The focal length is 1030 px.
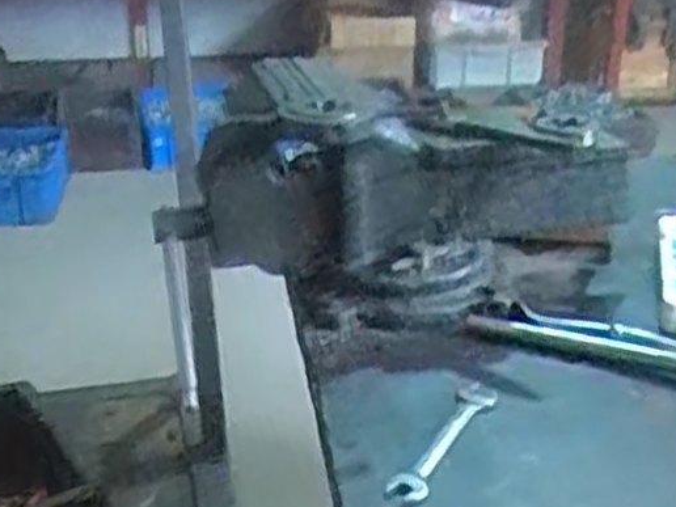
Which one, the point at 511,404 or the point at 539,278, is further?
the point at 539,278

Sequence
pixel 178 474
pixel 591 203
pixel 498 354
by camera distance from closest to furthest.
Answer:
pixel 498 354, pixel 591 203, pixel 178 474

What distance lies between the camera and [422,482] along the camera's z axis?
0.67 meters

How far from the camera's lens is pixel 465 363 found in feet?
2.66

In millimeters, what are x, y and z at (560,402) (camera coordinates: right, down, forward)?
(165, 111, 768)

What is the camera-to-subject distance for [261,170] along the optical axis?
2.796ft

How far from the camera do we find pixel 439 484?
26.58 inches

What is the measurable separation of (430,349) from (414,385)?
0.06 meters

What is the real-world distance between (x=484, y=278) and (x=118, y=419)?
31.93 inches

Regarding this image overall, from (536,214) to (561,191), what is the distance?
3.1 cm

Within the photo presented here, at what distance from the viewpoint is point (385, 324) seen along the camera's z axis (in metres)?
0.88

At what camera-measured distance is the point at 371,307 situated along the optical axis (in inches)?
34.37

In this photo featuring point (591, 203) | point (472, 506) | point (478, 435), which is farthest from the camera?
point (591, 203)

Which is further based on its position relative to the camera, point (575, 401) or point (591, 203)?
point (591, 203)

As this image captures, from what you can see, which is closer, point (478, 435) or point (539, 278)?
point (478, 435)

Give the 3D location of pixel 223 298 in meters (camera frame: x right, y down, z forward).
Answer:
(-0.145, 0.056, 1.299)

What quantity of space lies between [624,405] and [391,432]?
7.08 inches

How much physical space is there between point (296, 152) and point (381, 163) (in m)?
0.07

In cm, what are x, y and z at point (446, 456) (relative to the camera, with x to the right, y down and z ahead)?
(7.3, 13.8, 70.1)

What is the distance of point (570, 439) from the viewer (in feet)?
2.38

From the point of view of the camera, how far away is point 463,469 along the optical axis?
69.1 cm

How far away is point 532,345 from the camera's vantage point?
2.725ft

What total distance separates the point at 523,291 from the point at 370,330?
6.29 inches
